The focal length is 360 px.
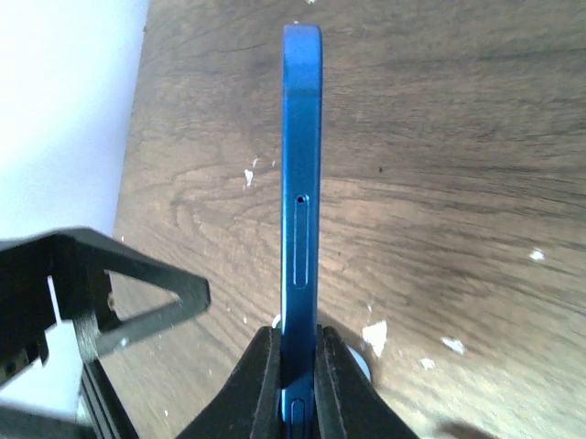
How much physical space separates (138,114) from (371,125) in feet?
1.401

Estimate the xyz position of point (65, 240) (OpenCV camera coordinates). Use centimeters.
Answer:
(-10.8, 1.0, 17.0)

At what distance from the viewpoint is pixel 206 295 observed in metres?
0.167

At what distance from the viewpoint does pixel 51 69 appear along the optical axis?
0.524 m

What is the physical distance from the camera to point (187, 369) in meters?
0.347

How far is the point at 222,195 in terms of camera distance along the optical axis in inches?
12.79

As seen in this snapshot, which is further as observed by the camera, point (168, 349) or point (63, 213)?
point (63, 213)

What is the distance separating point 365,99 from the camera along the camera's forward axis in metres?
0.212

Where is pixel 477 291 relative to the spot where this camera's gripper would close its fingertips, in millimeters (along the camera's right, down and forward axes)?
(81, -3, 62)

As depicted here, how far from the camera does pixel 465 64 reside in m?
0.169

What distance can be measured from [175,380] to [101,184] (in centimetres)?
38.2

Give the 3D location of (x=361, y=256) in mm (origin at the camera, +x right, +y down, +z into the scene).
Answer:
(40, 21, 205)

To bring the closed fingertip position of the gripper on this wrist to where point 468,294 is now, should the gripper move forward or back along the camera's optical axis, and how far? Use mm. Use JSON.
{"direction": "forward", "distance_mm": 64}

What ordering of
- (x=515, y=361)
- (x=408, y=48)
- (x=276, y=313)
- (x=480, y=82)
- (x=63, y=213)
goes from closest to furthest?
(x=515, y=361)
(x=480, y=82)
(x=408, y=48)
(x=276, y=313)
(x=63, y=213)

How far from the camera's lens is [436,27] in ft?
0.599

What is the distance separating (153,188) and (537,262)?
416 millimetres

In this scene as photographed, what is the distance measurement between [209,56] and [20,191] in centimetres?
38.0

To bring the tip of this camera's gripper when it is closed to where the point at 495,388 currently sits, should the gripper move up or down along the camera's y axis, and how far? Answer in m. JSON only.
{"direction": "down", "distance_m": 0.036}

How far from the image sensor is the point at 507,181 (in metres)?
0.152

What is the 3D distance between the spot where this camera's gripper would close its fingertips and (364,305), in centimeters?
11.3

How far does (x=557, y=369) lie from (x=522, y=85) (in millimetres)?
115

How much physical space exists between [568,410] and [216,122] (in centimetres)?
32.2

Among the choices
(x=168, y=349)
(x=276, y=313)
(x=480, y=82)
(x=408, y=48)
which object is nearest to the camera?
(x=480, y=82)

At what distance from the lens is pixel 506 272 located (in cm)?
14.9

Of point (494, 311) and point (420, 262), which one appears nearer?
point (494, 311)

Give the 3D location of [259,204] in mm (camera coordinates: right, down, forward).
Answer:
(-25, -12, 282)

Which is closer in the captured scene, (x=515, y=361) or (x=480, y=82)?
(x=515, y=361)
